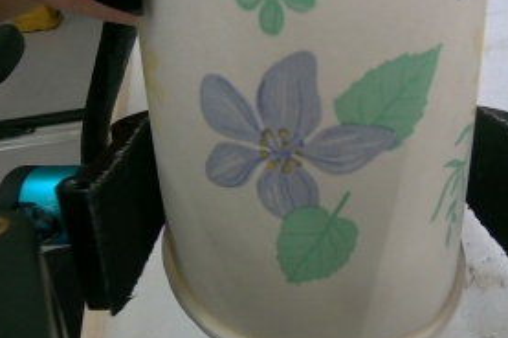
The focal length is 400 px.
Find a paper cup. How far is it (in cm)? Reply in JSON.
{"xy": [310, 32], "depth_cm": 6.1}
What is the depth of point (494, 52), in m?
0.338
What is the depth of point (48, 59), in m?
1.786
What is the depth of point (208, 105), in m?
0.069
